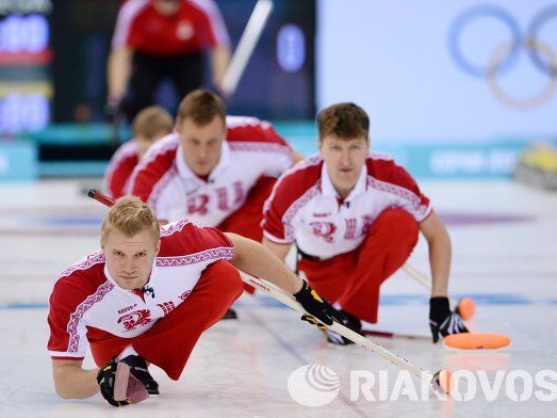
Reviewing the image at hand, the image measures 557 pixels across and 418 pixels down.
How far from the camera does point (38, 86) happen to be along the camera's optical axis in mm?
22957

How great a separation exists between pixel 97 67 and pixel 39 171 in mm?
1676

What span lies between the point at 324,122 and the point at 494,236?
6.76 meters

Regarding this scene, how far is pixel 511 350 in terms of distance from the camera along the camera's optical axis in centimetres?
812

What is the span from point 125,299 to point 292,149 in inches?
143

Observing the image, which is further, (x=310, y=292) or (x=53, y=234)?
(x=53, y=234)

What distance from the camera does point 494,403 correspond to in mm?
6628

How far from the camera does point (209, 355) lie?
8133 mm

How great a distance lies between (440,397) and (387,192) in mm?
2056

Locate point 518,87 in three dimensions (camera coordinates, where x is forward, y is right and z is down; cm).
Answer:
(2429, 251, -127)

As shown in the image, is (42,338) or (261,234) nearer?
(42,338)

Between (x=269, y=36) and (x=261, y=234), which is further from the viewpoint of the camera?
(x=269, y=36)

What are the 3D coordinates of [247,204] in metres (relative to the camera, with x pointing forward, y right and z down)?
(10.46, -0.14, -0.02)

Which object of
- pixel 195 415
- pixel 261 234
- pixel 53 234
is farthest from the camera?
pixel 53 234

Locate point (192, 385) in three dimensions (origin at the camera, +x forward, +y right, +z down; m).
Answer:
(7.23, -0.27, 0.55)

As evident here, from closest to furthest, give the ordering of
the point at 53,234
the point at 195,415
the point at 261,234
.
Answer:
the point at 195,415 → the point at 261,234 → the point at 53,234

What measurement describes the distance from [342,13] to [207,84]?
1.96m

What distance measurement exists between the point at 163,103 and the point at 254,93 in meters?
1.01

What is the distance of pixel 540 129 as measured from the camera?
24.4m

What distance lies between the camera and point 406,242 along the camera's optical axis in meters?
8.74

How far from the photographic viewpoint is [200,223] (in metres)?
10.4

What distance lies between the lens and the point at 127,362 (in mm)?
6946

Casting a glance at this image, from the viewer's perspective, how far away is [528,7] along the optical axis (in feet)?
79.9
